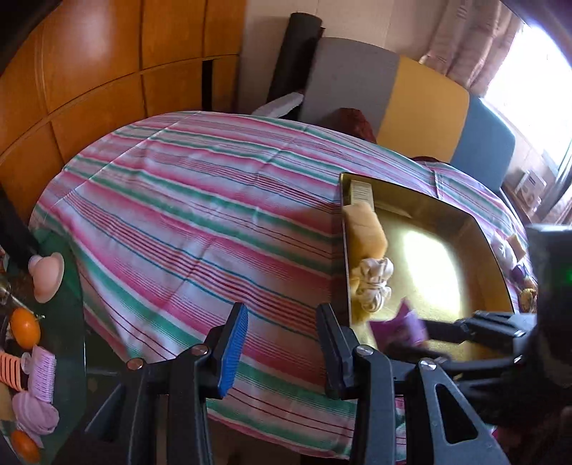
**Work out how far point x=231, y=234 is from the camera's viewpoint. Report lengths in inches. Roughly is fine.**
10 inches.

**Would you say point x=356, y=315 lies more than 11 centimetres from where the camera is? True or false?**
True

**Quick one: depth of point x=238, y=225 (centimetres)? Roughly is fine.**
Approximately 27 centimetres.

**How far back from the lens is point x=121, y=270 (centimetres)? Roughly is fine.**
About 21 centimetres from the camera.

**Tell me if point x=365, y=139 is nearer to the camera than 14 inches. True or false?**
False

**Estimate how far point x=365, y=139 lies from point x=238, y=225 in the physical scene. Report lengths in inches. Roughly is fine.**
Roughly 29 inches.

